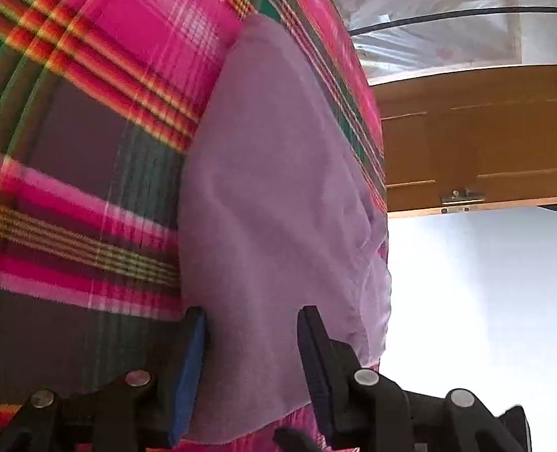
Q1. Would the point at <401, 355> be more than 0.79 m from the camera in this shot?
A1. yes

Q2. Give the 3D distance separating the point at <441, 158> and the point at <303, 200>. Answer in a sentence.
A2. distance from the point at <441, 158> to the point at <303, 200> is roughly 1.384 m

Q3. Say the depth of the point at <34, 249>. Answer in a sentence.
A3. The distance between the camera and the point at <34, 249> comes out to 0.078 m.

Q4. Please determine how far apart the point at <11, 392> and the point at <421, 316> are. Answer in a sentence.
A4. The point at <11, 392> and the point at <421, 316> sit about 1.577 m from each other.

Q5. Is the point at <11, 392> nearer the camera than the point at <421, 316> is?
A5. yes

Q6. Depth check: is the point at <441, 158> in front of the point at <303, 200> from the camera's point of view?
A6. no

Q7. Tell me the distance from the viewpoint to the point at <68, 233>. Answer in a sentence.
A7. The estimated depth of the point at <68, 233> from the camera is 0.089 m.

